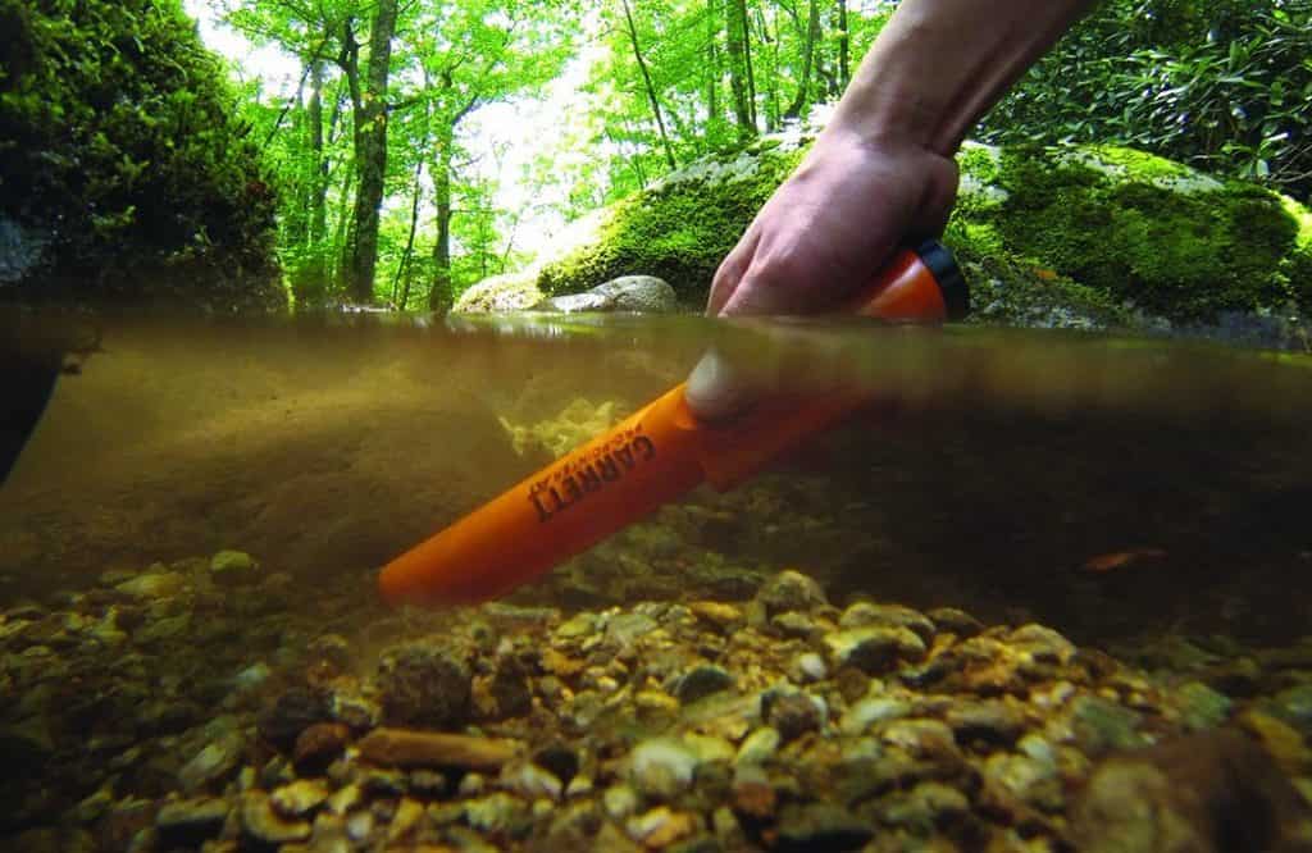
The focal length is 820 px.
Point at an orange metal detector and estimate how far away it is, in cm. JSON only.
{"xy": [646, 464], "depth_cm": 27.3}
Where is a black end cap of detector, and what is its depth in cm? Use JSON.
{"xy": [946, 277], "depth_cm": 35.2}
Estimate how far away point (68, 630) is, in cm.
21.6
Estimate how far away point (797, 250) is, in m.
0.352
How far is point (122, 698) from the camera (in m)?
0.196
